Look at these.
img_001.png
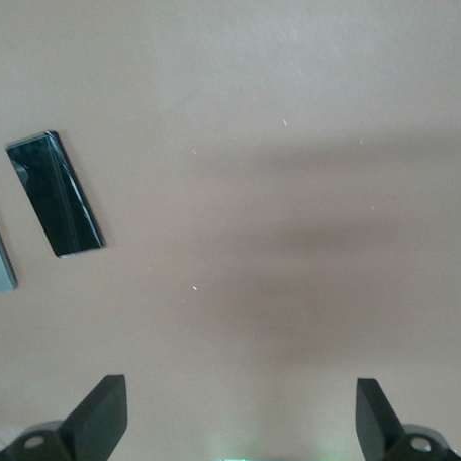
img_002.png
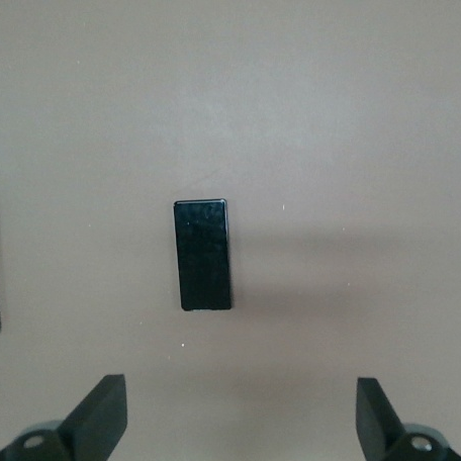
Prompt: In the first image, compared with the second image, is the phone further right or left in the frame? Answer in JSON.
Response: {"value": "left"}

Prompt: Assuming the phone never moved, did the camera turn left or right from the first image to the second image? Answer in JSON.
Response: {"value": "left"}

